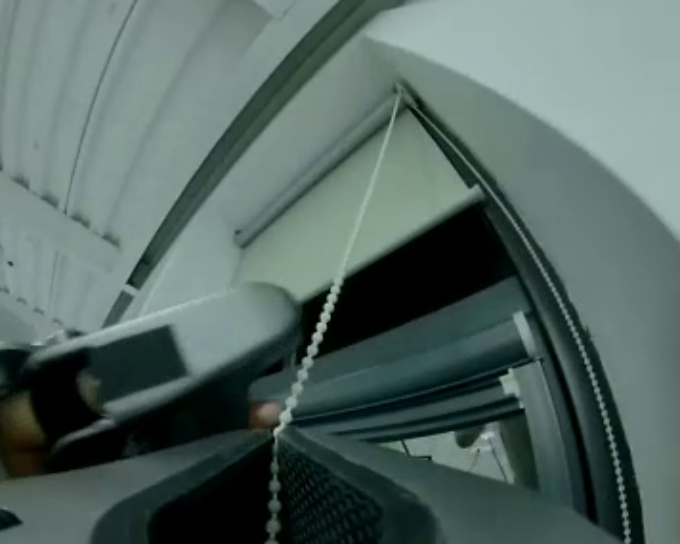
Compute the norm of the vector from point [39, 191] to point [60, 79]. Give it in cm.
80.4 cm
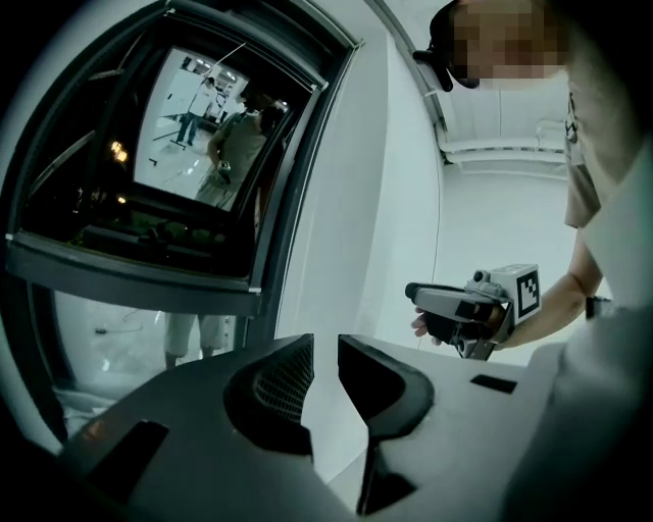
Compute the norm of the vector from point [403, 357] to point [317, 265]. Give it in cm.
26.8 cm
